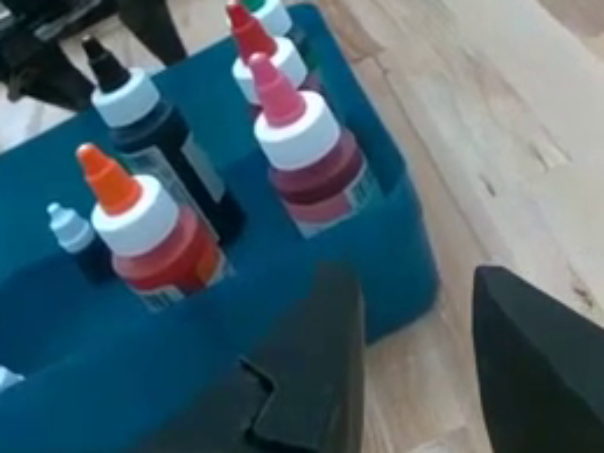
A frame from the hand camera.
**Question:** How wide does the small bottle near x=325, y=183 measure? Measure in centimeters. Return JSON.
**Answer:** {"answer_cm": 2.6}

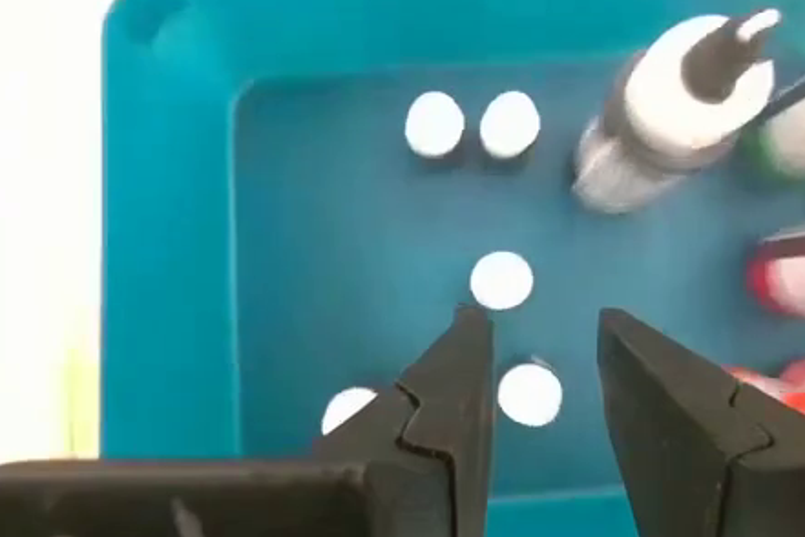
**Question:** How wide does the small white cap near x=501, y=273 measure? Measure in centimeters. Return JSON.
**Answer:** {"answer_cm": 2.0}

